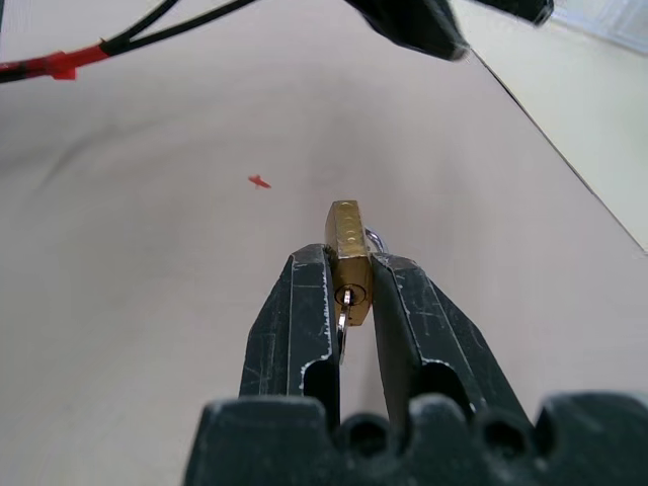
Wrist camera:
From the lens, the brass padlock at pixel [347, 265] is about 93 mm away.
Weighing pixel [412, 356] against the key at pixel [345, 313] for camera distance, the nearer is pixel [412, 356].
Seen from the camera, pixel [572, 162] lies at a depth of 268 mm.
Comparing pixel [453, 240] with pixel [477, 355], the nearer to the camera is pixel [477, 355].
